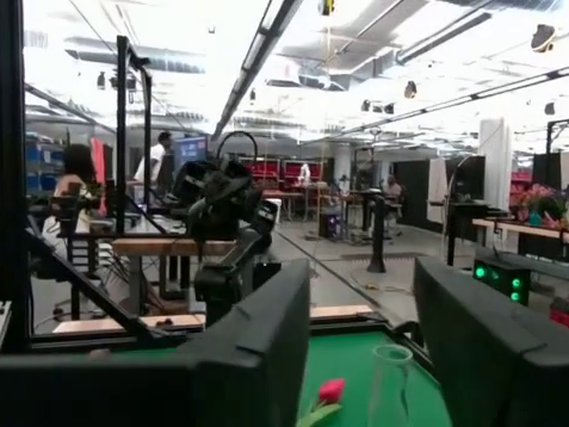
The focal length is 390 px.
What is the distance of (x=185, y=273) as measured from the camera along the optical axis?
10.793 feet

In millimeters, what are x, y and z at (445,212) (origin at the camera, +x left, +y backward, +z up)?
(-1750, -4059, 6)

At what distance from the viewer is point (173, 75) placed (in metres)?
5.096

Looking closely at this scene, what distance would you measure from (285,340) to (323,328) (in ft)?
2.640

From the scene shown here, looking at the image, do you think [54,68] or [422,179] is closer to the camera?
[54,68]

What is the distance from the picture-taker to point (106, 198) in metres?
2.332

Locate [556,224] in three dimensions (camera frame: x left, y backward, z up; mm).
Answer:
(-2272, -3028, -96)

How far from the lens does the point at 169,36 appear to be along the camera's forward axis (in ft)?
15.047

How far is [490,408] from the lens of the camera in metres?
0.065

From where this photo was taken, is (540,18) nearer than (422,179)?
Yes

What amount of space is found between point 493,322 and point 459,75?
18.444 feet

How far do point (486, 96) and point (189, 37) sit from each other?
3.727 metres

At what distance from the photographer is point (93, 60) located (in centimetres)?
491.8

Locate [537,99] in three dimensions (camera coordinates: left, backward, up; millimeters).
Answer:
(-3108, -4462, 1400)

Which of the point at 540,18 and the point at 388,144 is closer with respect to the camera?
the point at 540,18

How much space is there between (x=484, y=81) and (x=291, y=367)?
5628 millimetres

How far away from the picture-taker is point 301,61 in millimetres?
5215

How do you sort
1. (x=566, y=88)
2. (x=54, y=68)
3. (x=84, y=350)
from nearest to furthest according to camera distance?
1. (x=84, y=350)
2. (x=566, y=88)
3. (x=54, y=68)

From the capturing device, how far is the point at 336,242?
6067 mm

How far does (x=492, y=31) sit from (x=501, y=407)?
460.4 centimetres

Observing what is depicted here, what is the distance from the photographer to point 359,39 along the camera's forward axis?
172.80 inches

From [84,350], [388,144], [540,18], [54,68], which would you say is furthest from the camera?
[388,144]

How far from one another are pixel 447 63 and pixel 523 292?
300.8cm
